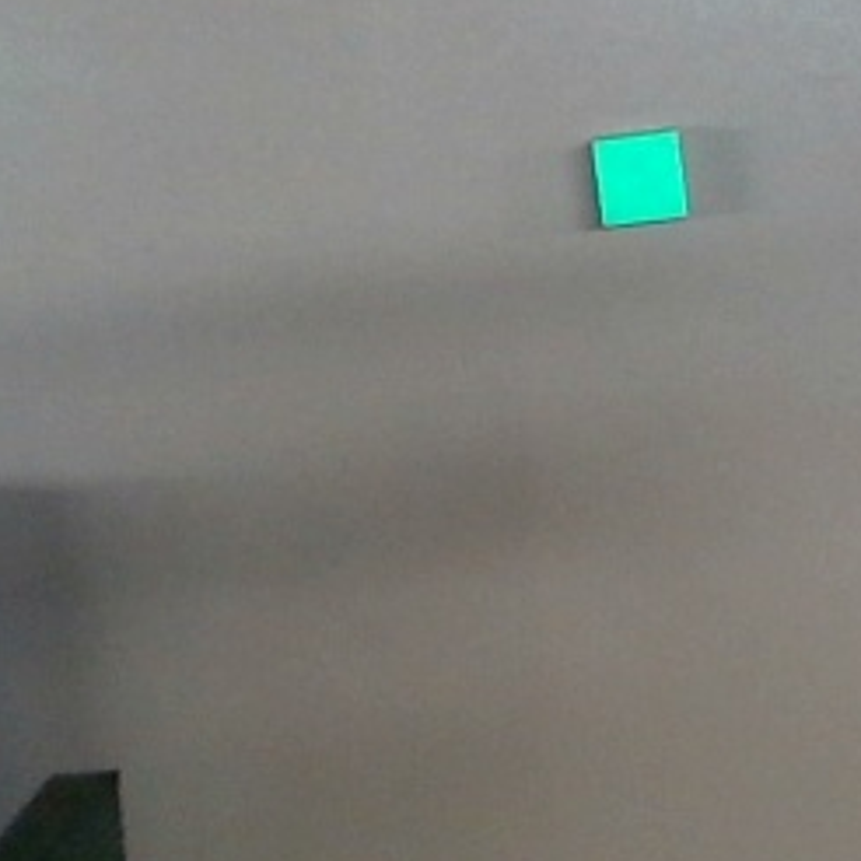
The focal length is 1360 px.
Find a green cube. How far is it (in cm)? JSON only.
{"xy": [642, 169], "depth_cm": 55.5}
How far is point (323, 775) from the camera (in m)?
0.640
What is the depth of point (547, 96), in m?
0.579
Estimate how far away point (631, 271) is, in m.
0.590
